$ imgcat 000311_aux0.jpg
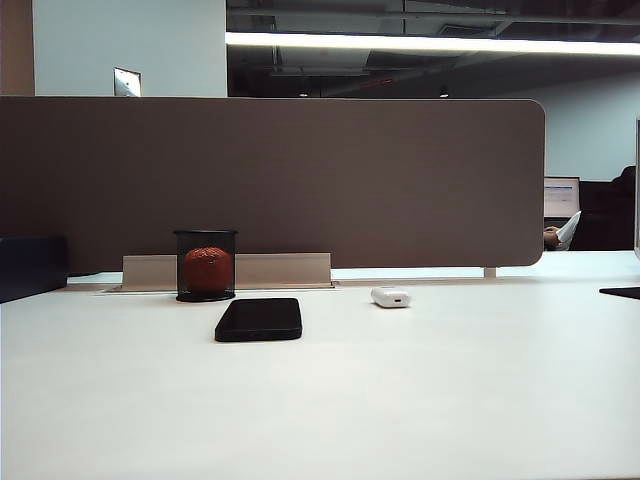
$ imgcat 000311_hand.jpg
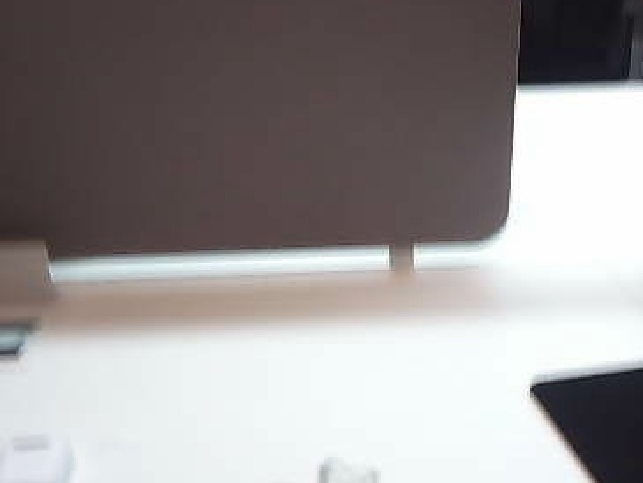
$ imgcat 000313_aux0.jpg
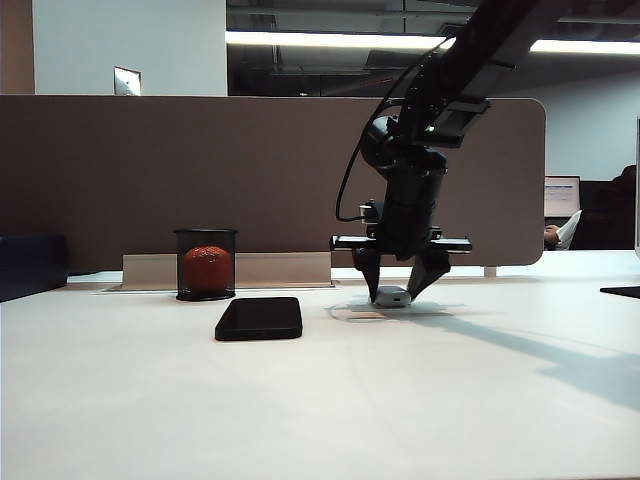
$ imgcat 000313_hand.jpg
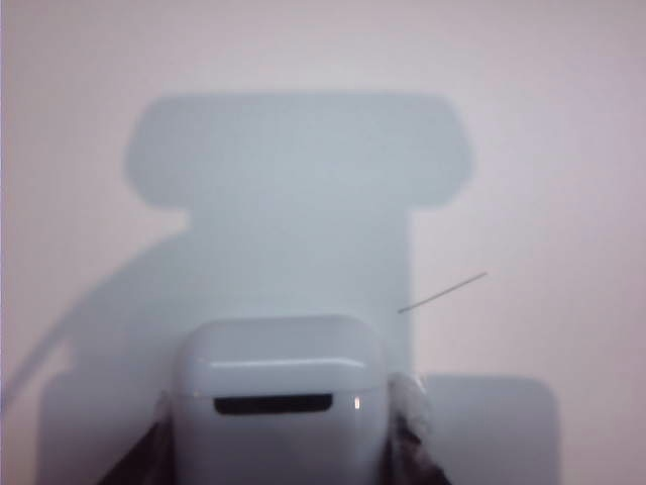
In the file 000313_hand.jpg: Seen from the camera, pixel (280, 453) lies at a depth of 8 centimetres.
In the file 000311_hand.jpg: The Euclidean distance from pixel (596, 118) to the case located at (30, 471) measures 104 centimetres.
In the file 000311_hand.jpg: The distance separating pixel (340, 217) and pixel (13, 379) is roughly 31 centimetres.
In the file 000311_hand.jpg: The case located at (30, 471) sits 50 centimetres from the camera.
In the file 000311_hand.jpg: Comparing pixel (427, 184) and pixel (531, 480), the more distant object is pixel (427, 184).
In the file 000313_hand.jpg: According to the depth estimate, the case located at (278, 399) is 8 centimetres from the camera.
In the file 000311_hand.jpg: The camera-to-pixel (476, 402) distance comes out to 57 centimetres.
